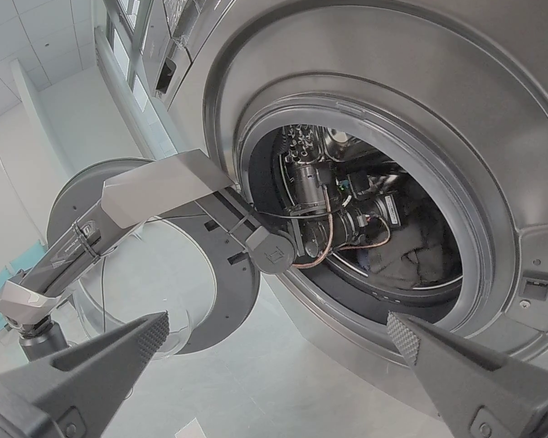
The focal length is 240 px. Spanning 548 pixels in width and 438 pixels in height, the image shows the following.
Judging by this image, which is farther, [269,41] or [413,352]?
[269,41]

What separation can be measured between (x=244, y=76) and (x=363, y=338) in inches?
15.69

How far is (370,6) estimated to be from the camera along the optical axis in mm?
85

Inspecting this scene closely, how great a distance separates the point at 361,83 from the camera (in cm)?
12.6

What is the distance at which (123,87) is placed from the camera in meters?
2.502

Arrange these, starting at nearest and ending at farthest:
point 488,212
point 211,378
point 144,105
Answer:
point 488,212
point 211,378
point 144,105

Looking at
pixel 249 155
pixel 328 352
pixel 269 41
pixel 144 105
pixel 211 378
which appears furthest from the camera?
pixel 144 105

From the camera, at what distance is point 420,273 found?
0.306 m

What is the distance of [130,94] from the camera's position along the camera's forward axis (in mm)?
2589

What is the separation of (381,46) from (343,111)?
0.161ft

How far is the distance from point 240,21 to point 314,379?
72.5 centimetres

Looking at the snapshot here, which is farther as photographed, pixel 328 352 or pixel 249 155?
pixel 328 352

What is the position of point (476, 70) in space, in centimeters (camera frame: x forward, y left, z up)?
(7.3, -9.3, 6.5)

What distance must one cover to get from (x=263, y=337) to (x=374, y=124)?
78.6cm

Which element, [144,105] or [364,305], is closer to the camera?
[364,305]

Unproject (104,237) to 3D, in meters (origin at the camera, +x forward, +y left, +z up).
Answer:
(0.256, 0.211, -0.026)

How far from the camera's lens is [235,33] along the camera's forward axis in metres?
0.157

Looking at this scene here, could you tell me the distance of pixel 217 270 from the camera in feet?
1.369

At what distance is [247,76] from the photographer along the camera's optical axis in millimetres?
193

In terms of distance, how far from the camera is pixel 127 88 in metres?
2.543

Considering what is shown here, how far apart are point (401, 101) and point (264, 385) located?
732 mm

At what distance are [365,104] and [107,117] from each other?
13.627 feet

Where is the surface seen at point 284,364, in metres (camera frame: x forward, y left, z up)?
(0.638, -0.032, -0.428)
